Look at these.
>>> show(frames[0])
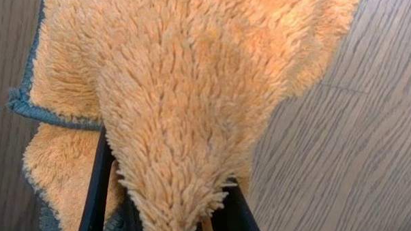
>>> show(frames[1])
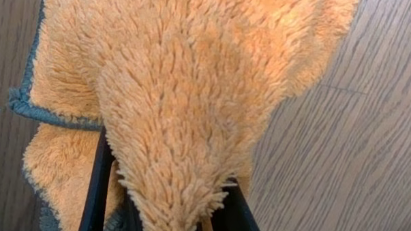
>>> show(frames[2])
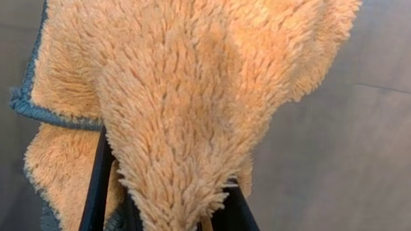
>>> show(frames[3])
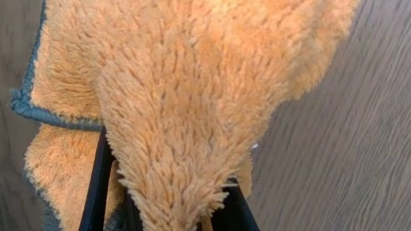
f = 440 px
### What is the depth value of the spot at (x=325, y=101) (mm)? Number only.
429

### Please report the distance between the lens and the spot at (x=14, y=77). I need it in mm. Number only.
398

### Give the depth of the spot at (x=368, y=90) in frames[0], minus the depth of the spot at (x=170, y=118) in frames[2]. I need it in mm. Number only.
335

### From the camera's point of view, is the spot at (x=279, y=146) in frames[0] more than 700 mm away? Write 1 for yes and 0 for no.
0

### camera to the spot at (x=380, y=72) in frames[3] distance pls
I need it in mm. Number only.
424

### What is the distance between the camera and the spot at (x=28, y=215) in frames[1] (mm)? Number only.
447

